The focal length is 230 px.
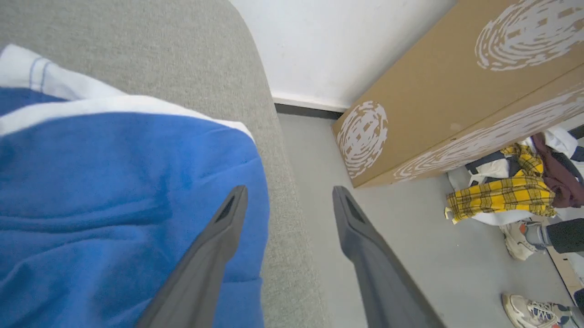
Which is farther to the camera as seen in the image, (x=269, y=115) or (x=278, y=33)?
(x=278, y=33)

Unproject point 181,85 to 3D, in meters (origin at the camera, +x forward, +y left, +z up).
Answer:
(0.184, 0.092, 0.080)

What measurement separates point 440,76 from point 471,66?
0.195 ft

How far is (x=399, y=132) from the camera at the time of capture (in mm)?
550

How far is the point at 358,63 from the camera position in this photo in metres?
0.572

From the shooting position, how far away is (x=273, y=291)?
6.03 inches

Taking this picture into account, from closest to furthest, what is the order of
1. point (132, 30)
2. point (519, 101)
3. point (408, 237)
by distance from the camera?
point (132, 30), point (519, 101), point (408, 237)

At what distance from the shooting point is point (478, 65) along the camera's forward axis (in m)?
0.408

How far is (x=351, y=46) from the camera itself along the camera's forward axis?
0.518 m

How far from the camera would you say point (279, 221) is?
0.596 feet

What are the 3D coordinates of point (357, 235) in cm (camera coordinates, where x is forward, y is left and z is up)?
(7.9, -2.3, -2.0)

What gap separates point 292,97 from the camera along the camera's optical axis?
643mm

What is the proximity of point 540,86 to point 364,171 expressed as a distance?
39.4 centimetres

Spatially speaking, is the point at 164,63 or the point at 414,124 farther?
the point at 414,124

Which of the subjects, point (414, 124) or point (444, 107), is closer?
point (444, 107)

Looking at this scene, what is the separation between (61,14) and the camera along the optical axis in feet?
0.522

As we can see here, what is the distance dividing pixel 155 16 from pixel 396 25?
50.2 centimetres

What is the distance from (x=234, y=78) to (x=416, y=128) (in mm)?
455

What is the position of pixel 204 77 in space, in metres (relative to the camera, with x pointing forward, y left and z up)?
(0.202, 0.080, 0.095)

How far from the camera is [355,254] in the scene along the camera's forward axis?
80 millimetres

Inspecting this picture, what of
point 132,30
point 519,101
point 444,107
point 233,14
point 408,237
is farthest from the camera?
point 408,237

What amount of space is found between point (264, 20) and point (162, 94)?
352 mm

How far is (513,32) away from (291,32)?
39.4cm
